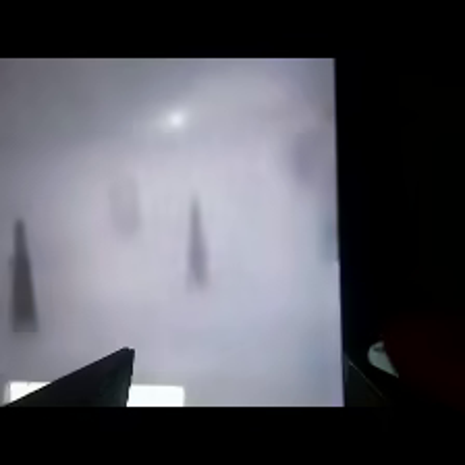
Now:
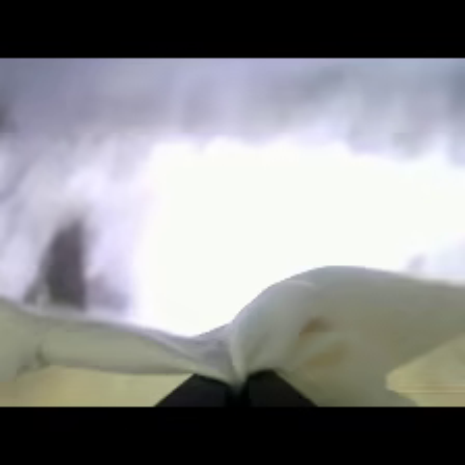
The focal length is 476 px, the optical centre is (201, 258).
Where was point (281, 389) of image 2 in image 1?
on the gripper
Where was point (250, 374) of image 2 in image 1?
on the gripper
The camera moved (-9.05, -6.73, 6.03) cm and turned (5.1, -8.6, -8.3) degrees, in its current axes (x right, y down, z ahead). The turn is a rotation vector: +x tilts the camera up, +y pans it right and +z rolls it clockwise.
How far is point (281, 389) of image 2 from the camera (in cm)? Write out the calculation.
In image 1: it moves with the camera, so can't triangulate
Depth ~ 12.5 cm
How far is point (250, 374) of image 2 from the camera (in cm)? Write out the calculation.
In image 1: it moves with the camera, so can't triangulate
Depth ~ 13.8 cm
